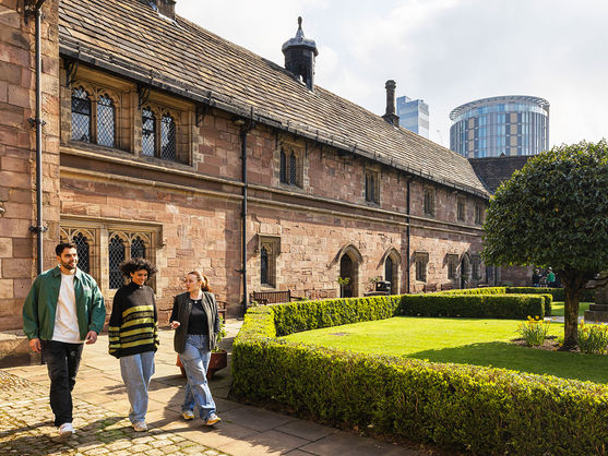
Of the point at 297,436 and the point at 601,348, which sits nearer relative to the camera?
the point at 297,436

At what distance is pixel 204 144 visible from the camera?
45.8ft

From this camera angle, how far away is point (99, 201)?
37.3 feet

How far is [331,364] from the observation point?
5.47m

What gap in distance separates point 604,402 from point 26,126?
8.94 meters

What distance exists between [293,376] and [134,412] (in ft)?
5.95

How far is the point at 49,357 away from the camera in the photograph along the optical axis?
4.83 meters

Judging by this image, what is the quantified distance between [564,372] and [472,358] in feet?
5.42

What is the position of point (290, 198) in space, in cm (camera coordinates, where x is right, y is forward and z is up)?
(-46, 1715, 107)

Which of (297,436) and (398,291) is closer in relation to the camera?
(297,436)

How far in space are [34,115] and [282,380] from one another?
247 inches

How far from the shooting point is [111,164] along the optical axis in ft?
38.2

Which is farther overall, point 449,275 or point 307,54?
point 449,275

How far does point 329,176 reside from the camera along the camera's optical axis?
63.0 ft

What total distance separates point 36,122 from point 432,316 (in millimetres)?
14600

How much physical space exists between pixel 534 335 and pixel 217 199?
915 cm

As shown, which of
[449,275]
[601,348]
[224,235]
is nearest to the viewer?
[601,348]

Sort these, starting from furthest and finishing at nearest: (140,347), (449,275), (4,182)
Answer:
(449,275), (4,182), (140,347)

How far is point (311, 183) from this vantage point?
18246 millimetres

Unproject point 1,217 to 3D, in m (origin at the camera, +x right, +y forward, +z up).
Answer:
(-4.94, 7.84, 0.17)

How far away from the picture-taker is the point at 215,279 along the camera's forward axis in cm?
1425

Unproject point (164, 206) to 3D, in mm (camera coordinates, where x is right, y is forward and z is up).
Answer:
(-3729, 12813, 570)

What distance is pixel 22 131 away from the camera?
8.15m
